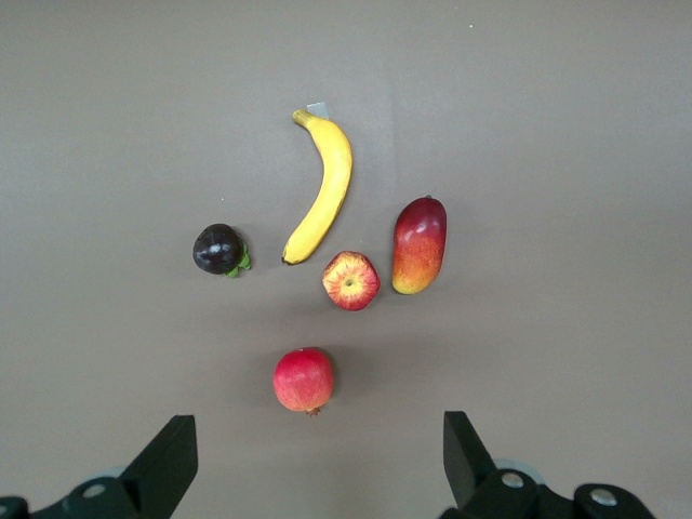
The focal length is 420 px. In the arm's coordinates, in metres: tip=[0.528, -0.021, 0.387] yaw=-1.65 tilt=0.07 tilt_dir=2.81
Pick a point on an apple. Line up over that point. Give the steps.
Apple: pixel (349, 276)
Where the gripper would land: (345, 272)
Offset right in the image ≈ 0.004 m
Offset up in the image ≈ -0.004 m
Image right, in the arm's axes = (cos(yaw), sin(yaw)) = (cos(-1.65), sin(-1.65)) = (-0.079, -0.997)
Image up, in the arm's axes = (-sin(yaw), cos(yaw)) = (0.997, -0.079)
Move = offset right × image right + offset up × image up = 0.004 × (-0.079, -0.997) + (-0.004) × (0.997, -0.079) = (-0.004, -0.004) m
Target = tip + move = (0.528, -0.021) + (-0.004, -0.004) = (0.524, -0.025) m
Length of the move = √((-0.004)² + (-0.004)²) = 0.006 m
Lined up before the move (within 0.02 m)? 0.006 < 0.02, so yes
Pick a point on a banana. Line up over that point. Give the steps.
Banana: pixel (332, 145)
Where the gripper would land: (345, 272)
Offset right in the image ≈ -0.015 m
Offset up in the image ≈ 0.149 m
Image right, in the arm's axes = (cos(yaw), sin(yaw)) = (cos(-1.65), sin(-1.65)) = (-0.079, -0.997)
Image up, in the arm's axes = (-sin(yaw), cos(yaw)) = (0.997, -0.079)
Move = offset right × image right + offset up × image up = -0.015 × (-0.079, -0.997) + 0.149 × (0.997, -0.079) = (0.150, 0.003) m
Target = tip + move = (0.528, -0.021) + (0.150, 0.003) = (0.678, -0.018) m
Length of the move = √(0.150² + 0.003²) = 0.150 m
Lined up before the move (within 0.02 m)? 0.150 ≥ 0.02, so no
